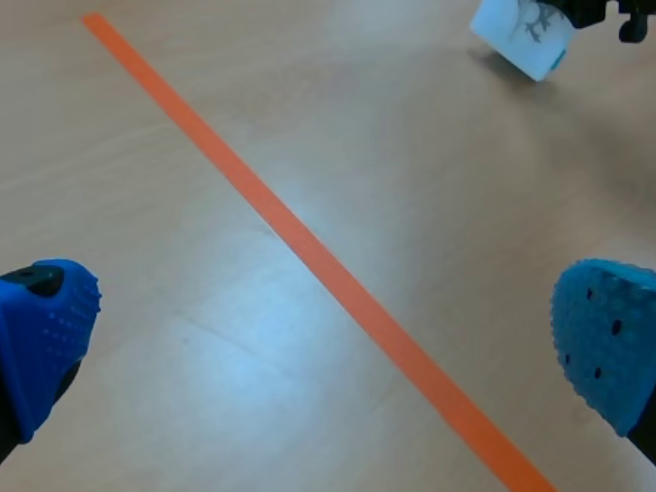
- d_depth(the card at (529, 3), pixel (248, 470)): 195 millimetres
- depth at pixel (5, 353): 82 millimetres
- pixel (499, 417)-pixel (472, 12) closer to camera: Pixel (499, 417)
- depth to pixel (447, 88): 505 millimetres
